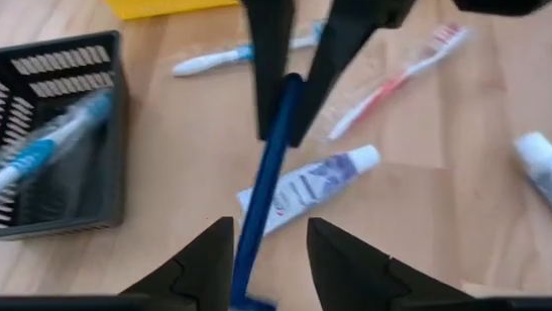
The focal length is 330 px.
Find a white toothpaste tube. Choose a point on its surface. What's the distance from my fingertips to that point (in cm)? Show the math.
Where the fingertips would meet: pixel (273, 234), depth ~ 11.0 cm
White toothpaste tube: pixel (308, 185), depth ~ 22.2 cm
Ahead = object depth - fingertip depth = 22.2 - 11.0 = 11.2 cm
Right of the fingertips ~ 3.4 cm
Down from the fingertips ~ -1.4 cm
Total distance = sqrt(ahead**2 + right**2 + down**2) = sqrt(11.2**2 + 3.4**2 + (-1.4)**2) = 11.8 cm
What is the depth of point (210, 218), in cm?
23.5
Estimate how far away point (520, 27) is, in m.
0.284
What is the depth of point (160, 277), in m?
0.067
